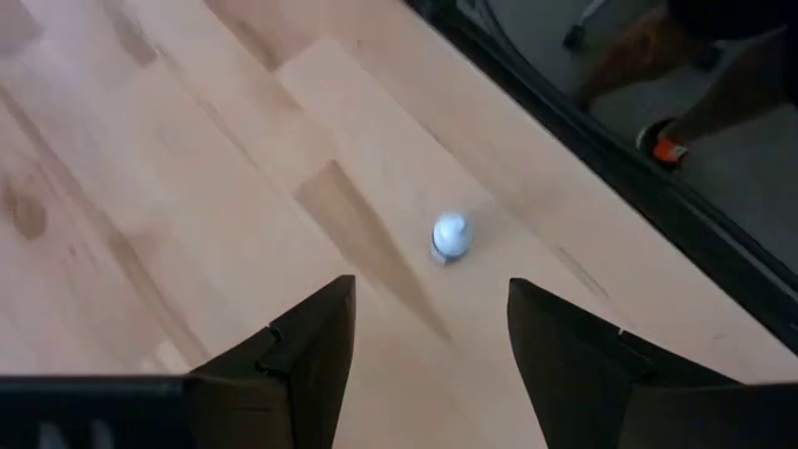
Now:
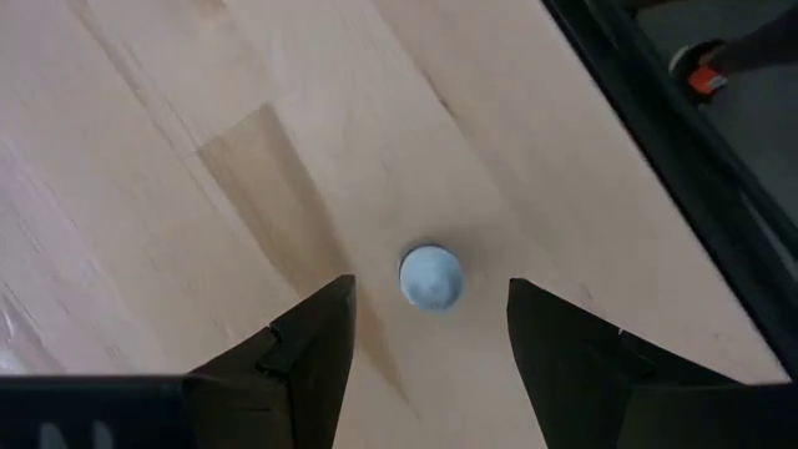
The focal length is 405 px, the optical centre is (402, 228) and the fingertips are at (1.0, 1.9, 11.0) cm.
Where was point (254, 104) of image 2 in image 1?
[325, 160]
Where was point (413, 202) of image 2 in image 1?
[437, 212]
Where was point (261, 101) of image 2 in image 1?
[329, 159]
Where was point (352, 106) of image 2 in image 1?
[388, 156]
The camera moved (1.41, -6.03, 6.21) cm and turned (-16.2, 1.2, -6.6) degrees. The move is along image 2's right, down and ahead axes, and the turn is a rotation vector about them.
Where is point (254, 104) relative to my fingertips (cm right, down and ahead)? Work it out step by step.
Match in image 1: (325, 160)
Lens distortion: small
Corrected for the turn = (325, 160) rotated by (16.2, -1.2, 6.6) degrees = (324, 22)
Parallax in y = 22 - 104 = -82 px
Pixels from centre = 22 - 228 = -206 px
Depth = (focal length * move down - pixels from centre * move ahead) / parallax = (405 * (-6.03) - (-206) * 6.21) / (-82) = (-2442.15 - (-1279.26)) / (-82) = -1162.89 / (-82) = 14.2 cm
Right of the camera = (x - centre x) * depth / focal length = (254 - 402) * 14.2 / 405 = -5.2 cm
Down from the camera = (y - centre y) * depth / focal length = (104 - 228) * 14.2 / 405 = -4.3 cm
Offset = (right, down, depth) - fingertips = (-5.2, -4.3, 14.2) - (1.0, 1.9, 11.0) = (-6.2, -6.2, 3.2) cm
Between the fingers? no
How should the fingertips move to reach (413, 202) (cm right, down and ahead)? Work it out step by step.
Match in image 1: (437, 212)
Lens distortion: small
Corrected for the turn = (437, 212) rotated by (16.2, -1.2, 6.6) degrees = (439, 97)
Parallax in y = 97 - 202 = -105 px
Pixels from centre = 97 - 228 = -131 px
Depth = (focal length * move down - pixels from centre * move ahead) / parallax = (405 * (-6.03) - (-131) * 6.21) / (-105) = (-2442.15 - (-813.51)) / (-105) = -1628.64 / (-105) = 15.5 cm
Right of the camera = (x - centre x) * depth / focal length = (413 - 402) * 15.5 / 405 = 0.4 cm
Down from the camera = (y - centre y) * depth / focal length = (202 - 228) * 15.5 / 405 = -1.0 cm
Offset = (right, down, depth) - fingertips = (0.4, -1.0, 15.5) - (1.0, 1.9, 11.0) = (-0.6, -2.9, 4.5) cm
Between the fingers? no
